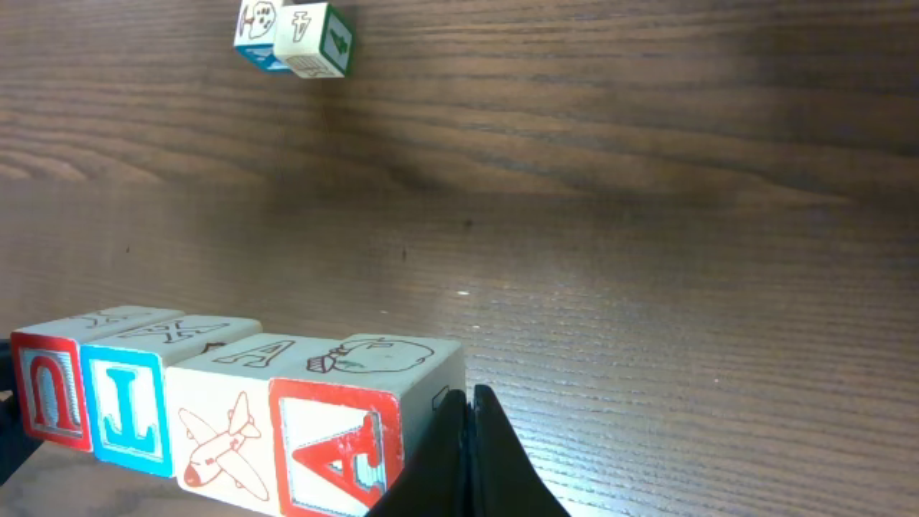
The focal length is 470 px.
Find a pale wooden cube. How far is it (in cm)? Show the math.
Position in the image: (313, 38)
Edge pixels: (274, 40), (353, 40)
Size in the image = 353 - 274 = 79 px
Physical size ≈ 4.3 cm
Distance from the camera = focal length * physical size / size in the image = 470 * 4.3 / 79 = 25.6 cm
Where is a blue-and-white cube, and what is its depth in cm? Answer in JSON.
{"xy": [256, 23], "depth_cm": 25.6}
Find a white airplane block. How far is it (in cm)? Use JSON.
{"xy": [355, 399], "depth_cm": 8.2}
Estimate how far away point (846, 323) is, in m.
0.18
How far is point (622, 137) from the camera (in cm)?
21.8
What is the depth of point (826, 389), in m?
0.18
